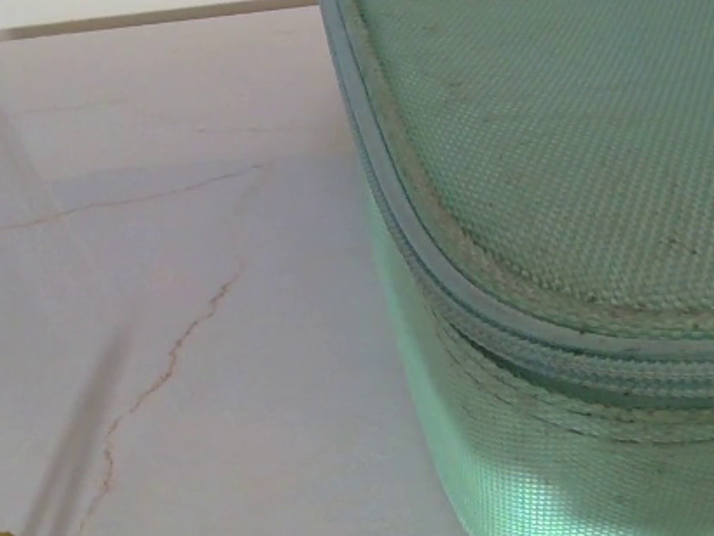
- Work out whether the surface at column 528, row 133 or the mint-green zip case at column 639, row 241 is the more distant one. Answer 'skip' if you can't see it.
- Between the mint-green zip case at column 639, row 241 and the surface at column 528, row 133, the one that lies farther from the camera is the surface at column 528, row 133.
